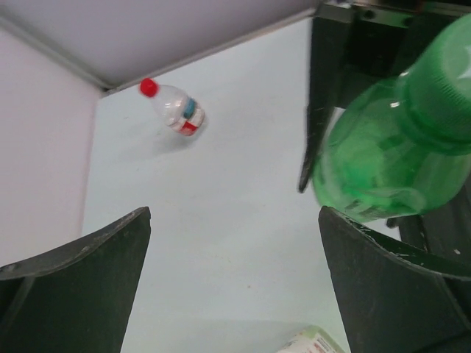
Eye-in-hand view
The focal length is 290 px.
<question>If the green bottle located at 394,157 were in the middle of the frame, which direction, right or left, would the camera turn to put the red cap located at 149,87 there instead?</question>
<answer>left</answer>
<question>If the image were rotated 180 degrees, which side would the green bottle located at 394,157 be on, right or left?</question>
<answer>left</answer>
<question>If you scanned the image starting at its left edge, which would you reach last, the red cap located at 149,87 or the ribbed green cap located at 438,77?</question>
<answer>the ribbed green cap</answer>
<question>Consider two claims. First: the red cap located at 149,87 is farther from the lens than the green bottle located at 394,157. Second: the green bottle located at 394,157 is farther from the lens than the red cap located at 149,87. Which one is wrong, the first claim or the second claim?</question>
<answer>the second claim</answer>
<question>To centre the ribbed green cap located at 438,77 in the photo, should the ribbed green cap located at 438,77 be slid left or right, as seen from the camera?</question>
<answer>left</answer>
